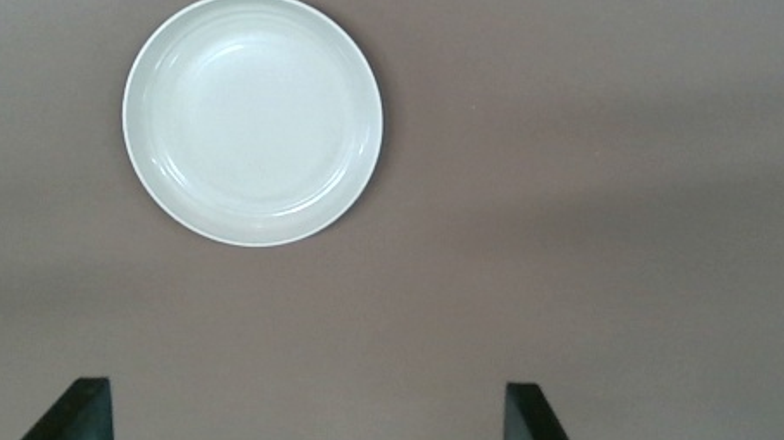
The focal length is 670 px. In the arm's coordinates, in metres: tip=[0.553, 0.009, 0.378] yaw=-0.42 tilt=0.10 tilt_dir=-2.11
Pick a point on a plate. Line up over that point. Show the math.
Plate: at (252, 99)
Spot straight below the gripper: (345, 131)
Offset right in the image ≈ -0.073 m
Offset up in the image ≈ 0.026 m
Image right, in the arm's axes = (cos(yaw), sin(yaw)) = (cos(-0.42), sin(-0.42)) = (0.913, -0.408)
Image up, in the arm's axes = (-sin(yaw), cos(yaw)) = (0.408, 0.913)
Move = offset right · image right + offset up · image up = -0.073 · (0.913, -0.408) + 0.026 · (0.408, 0.913) = (-0.056, 0.054) m
Goal = tip + move = (0.553, 0.009) + (-0.056, 0.054) = (0.497, 0.063) m
Length of the move = √((-0.056)² + 0.054²) = 0.078 m
Already lined up (within 0.02 m)? 0.078 ≥ 0.02, so no
